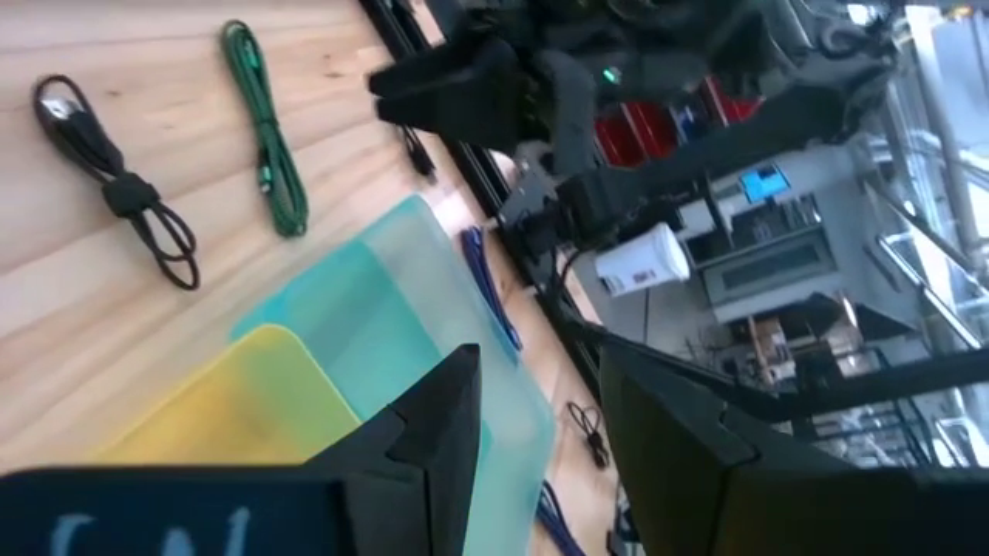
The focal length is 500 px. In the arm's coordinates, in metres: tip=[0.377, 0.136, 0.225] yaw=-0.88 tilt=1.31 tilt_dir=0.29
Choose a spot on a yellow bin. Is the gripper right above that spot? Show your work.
Yellow bin: at (258, 411)
Spot straight below the gripper: (64, 548)
Offset right in the picture ≈ 0.052 m
Offset up in the picture ≈ 0.082 m
Picture right, in the arm's axes = (cos(yaw), sin(yaw)) = (cos(-0.88), sin(-0.88)) = (0.637, -0.771)
Picture up, in the arm's axes = (-sin(yaw), cos(yaw)) = (0.771, 0.637)
Move = offset right × picture right + offset up × picture up = 0.052 × (0.637, -0.771) + 0.082 × (0.771, 0.637) = (0.096, 0.012) m
New position = tip + move = (0.377, 0.136) + (0.096, 0.012) = (0.473, 0.148) m
Length of the move = √(0.096² + 0.012²) = 0.097 m
Lined up (within 0.02 m)? 0.097 ≥ 0.02, so no
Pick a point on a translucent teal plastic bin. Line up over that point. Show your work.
Translucent teal plastic bin: at (382, 308)
Spot straight below the gripper: (64, 548)
Offset right in the picture ≈ 0.127 m
Offset up in the picture ≈ 0.214 m
Picture right, in the arm's axes = (cos(yaw), sin(yaw)) = (cos(-0.88), sin(-0.88)) = (0.637, -0.771)
Picture up, in the arm's axes = (-sin(yaw), cos(yaw)) = (0.771, 0.637)
Move = offset right × picture right + offset up × picture up = 0.127 × (0.637, -0.771) + 0.214 × (0.771, 0.637) = (0.246, 0.038) m
New position = tip + move = (0.377, 0.136) + (0.246, 0.038) = (0.623, 0.174) m
Length of the move = √(0.246² + 0.038²) = 0.249 m
Lined up before the move (within 0.02 m)? 0.249 ≥ 0.02, so no
